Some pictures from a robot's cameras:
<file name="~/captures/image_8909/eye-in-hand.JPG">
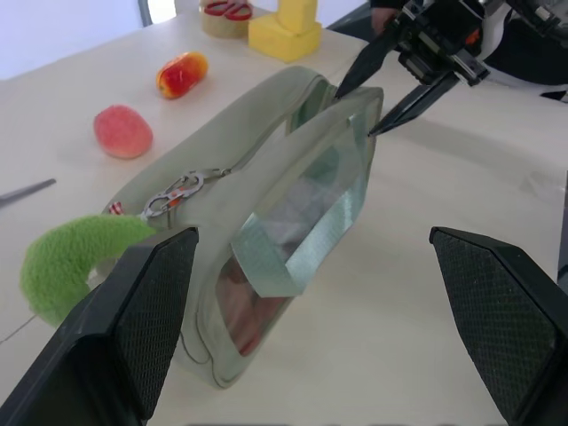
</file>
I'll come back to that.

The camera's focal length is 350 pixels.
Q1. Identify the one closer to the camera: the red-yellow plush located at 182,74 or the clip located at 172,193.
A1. The clip

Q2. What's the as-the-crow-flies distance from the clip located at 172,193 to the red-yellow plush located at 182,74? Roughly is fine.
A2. 389 millimeters

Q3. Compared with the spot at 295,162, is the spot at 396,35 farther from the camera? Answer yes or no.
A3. Yes

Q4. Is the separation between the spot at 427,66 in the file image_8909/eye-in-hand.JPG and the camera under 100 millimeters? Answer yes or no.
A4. No

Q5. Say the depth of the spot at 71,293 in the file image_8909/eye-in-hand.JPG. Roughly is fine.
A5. 147 millimeters

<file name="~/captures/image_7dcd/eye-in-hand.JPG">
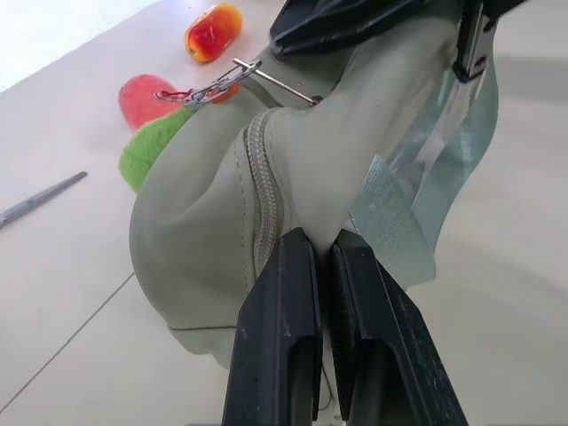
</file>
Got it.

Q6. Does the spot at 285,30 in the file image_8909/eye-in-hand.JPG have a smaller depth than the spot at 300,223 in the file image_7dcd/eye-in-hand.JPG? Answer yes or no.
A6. No

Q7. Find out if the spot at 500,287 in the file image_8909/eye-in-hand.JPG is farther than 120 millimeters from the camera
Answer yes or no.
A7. No

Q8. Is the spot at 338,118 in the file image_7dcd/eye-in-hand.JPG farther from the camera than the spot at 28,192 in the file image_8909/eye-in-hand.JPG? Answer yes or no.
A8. No

